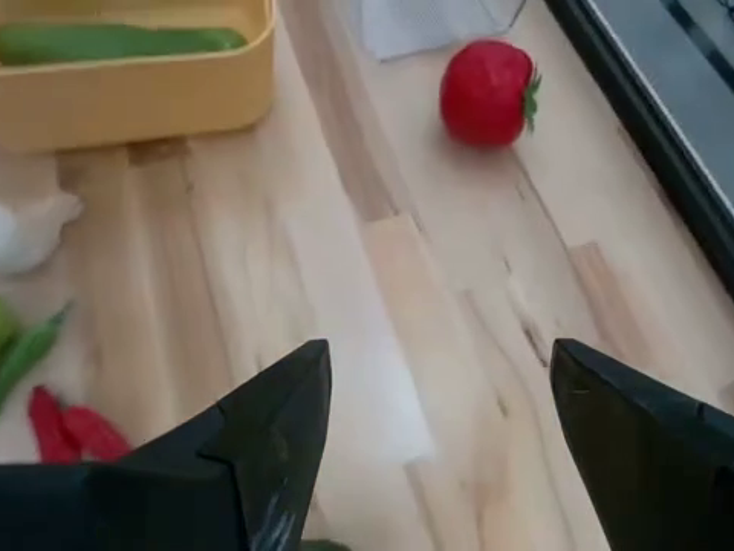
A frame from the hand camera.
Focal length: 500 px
> What depth does the camera see the green cucumber located at 115,43 at? In cm, please. Leave out the unit.
33.6
> Order the surface at 112,140 and the surface at 421,424 by distance to the camera: which is closest?
surface at 421,424
> Work out how far the surface at 282,26 is from the camera's viewpoint. In cm, please. Leave out the unit.
40.0
> What's the z-distance of the surface at 274,141 from the camera? In cm, please. Leave out the unit.
35.4
> In three-dimensional space, how far apart are the surface at 282,26 and the surface at 551,51? In cm, please. Leave out the unit.
22.2
> Given the surface at 551,51 and the surface at 617,464, return the one farther from the camera.
surface at 551,51
